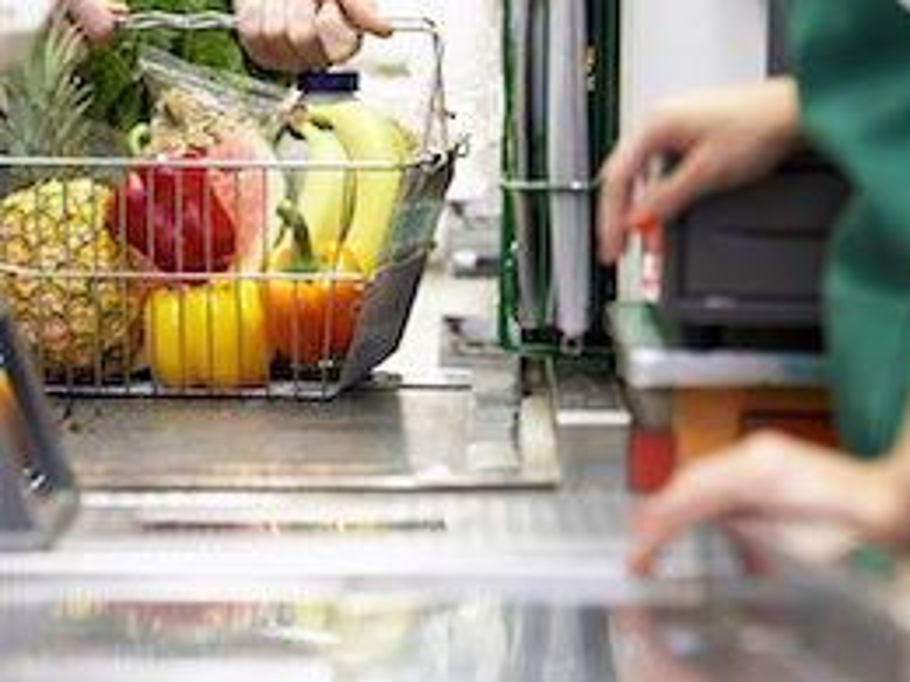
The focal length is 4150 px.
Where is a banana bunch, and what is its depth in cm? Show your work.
Pixel: (351, 176)
Edges: (348, 99), (365, 274)
Span in pixels = sqrt((365 - 348)^2 + (274 - 99)^2) = 176 px
Real span ≈ 13.3 cm
Depth = focal length * real span / span in pixels = 4150 * 13.3 / 176 = 313.6 cm
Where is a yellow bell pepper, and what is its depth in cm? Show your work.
Pixel: (208, 337)
Edges: (148, 330), (267, 341)
Span in pixels = sqrt((267 - 148)^2 + (341 - 330)^2) = 120 px
Real span ≈ 8.8 cm
Depth = focal length * real span / span in pixels = 4150 * 8.8 / 120 = 304.3 cm
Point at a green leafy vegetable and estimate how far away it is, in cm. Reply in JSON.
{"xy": [124, 47], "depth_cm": 318.8}
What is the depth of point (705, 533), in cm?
210.7
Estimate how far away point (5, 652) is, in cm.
221.4
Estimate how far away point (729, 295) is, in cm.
239.0
